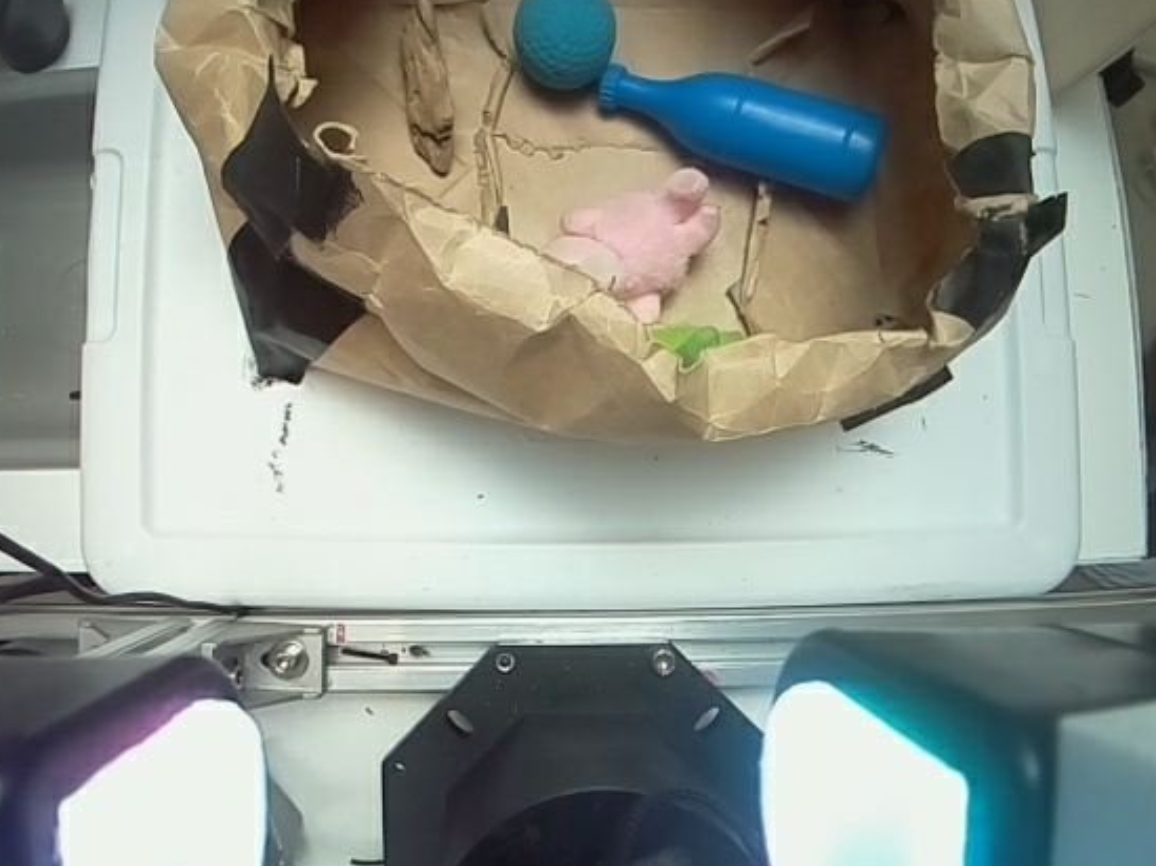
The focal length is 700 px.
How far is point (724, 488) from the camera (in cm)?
26.5
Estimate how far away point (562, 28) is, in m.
0.250
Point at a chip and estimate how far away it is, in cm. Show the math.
Pixel: (429, 78)
Endpoints: (415, 10), (438, 170)
Size in the image = √((438 − 415)² + (170 − 10)²) = 162 px
Physical size ≈ 6.0 cm
Depth = focal length × physical size / size in the image = 700 × 6.0 / 162 = 25.9 cm
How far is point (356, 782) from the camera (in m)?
0.263
